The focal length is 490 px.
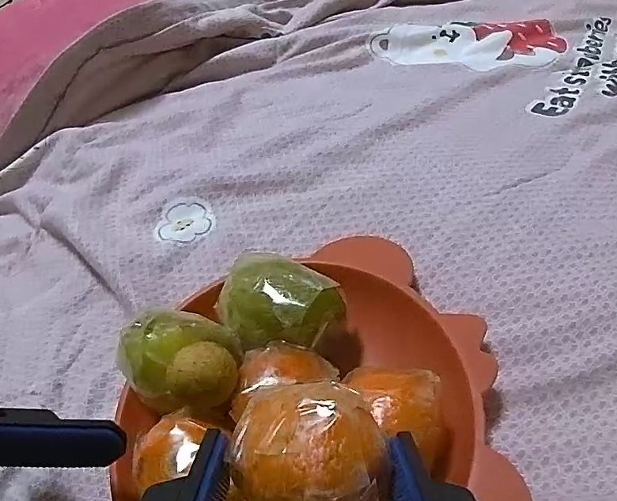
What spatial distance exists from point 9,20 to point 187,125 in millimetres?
330

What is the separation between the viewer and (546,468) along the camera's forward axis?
131 millimetres

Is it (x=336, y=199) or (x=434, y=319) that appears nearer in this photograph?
(x=434, y=319)

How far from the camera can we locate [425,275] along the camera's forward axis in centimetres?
20.5

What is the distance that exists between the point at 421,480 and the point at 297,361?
74 millimetres

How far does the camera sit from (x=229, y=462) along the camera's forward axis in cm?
10.9

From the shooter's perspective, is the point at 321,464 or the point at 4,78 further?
the point at 4,78

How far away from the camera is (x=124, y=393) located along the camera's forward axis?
7.14 inches

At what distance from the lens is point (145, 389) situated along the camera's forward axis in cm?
16.4

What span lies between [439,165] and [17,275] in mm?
273

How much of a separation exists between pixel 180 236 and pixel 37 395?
0.112m

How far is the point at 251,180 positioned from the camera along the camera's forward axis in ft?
0.871

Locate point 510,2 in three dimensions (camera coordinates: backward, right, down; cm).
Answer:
(-44.5, 21.4, -27.6)

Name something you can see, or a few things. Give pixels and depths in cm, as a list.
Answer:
- terracotta plate (460, 374): 15.1 cm
- bunched pink quilt (14, 39): 41.2 cm
- pink strawberry-print blanket (587, 278): 17.8 cm
- wrapped orange (306, 477): 9.4 cm

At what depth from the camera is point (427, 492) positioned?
86mm

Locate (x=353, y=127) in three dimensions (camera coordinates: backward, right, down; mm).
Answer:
(-288, 27, -75)

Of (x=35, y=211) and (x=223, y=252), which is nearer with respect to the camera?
(x=223, y=252)

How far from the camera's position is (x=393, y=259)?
0.673 feet
